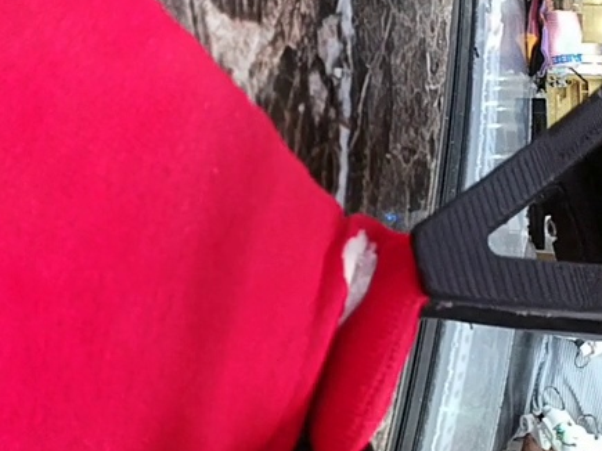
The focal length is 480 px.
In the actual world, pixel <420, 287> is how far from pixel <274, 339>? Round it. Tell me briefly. 3 cm
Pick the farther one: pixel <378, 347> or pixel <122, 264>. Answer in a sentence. Pixel <378, 347> sits farther back.
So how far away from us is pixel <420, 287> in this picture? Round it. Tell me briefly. 9 cm from the camera.
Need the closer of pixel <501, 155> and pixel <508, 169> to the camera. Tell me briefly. Closer: pixel <508, 169>
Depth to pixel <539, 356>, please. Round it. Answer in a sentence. It's about 86 cm away.
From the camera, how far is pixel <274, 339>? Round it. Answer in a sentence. The camera is 8 cm from pixel <274, 339>.
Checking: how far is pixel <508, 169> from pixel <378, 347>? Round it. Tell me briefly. roughly 4 cm
